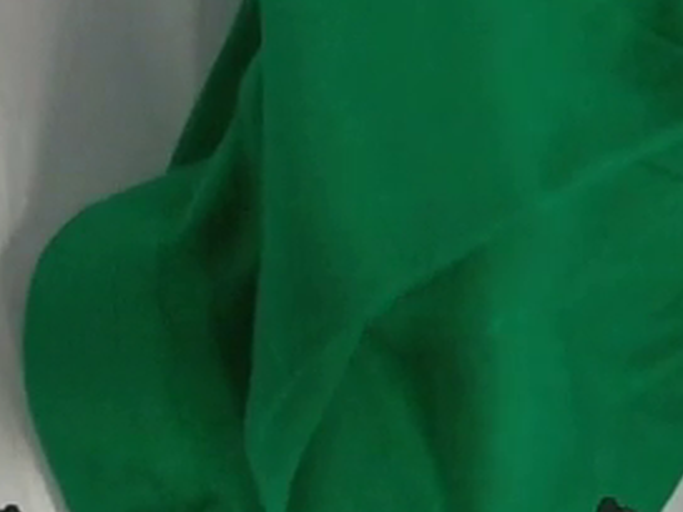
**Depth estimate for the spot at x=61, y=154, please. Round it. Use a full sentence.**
From the viewpoint of this photo, the spot at x=61, y=154 is 16 cm away.

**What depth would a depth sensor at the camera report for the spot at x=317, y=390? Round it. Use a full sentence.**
The distance from the camera to the spot at x=317, y=390 is 18 cm.

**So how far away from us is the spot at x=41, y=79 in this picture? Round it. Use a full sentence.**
The z-distance from the camera to the spot at x=41, y=79 is 16 cm.

